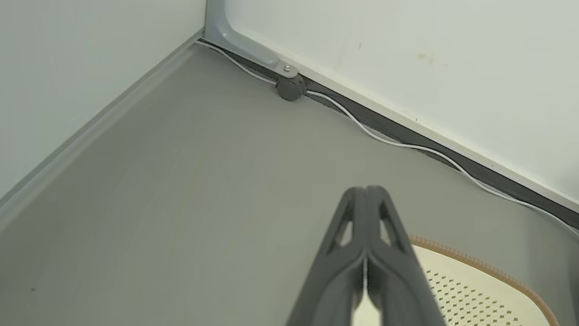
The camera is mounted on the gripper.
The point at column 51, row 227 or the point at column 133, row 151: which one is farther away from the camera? point at column 133, row 151
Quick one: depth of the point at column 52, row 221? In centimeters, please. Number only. 49.2
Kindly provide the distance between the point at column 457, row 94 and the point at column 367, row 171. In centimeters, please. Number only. 22.1
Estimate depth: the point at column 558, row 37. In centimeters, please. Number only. 52.9
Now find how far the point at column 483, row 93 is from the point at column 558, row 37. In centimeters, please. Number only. 14.9
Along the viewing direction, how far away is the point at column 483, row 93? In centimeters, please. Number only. 63.7
